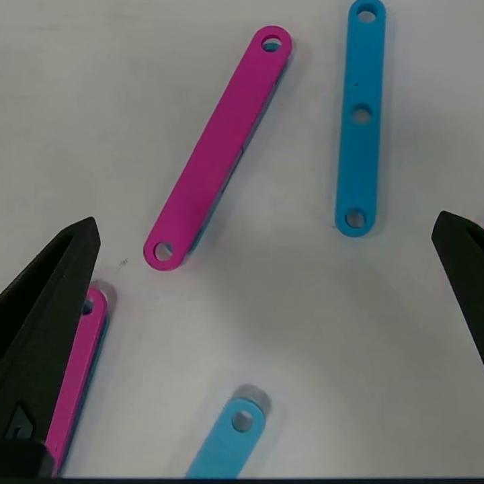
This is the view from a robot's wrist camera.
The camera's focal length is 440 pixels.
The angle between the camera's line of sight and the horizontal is 81 degrees.
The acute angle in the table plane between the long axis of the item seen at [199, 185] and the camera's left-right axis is 63 degrees.
